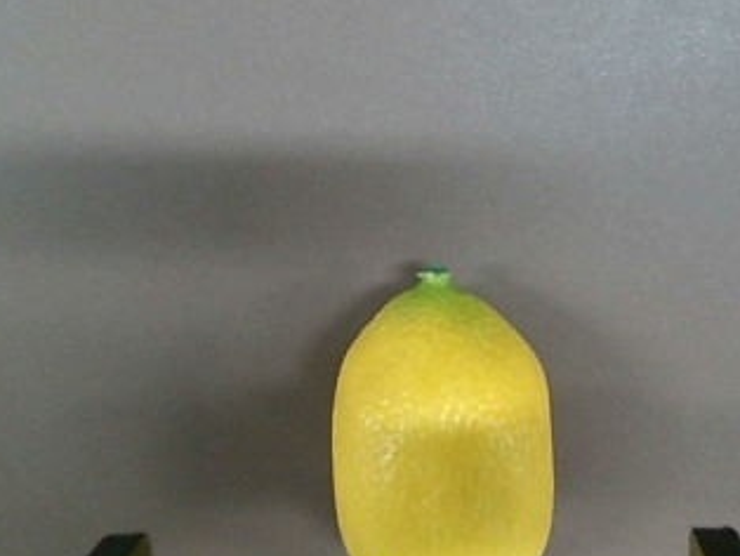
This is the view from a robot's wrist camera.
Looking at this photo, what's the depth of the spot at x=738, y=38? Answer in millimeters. around 245 mm
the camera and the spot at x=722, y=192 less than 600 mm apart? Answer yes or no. yes
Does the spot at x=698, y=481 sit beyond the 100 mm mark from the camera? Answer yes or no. yes
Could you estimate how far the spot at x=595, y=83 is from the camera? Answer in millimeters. around 253 mm
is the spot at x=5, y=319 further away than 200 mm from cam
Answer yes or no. yes
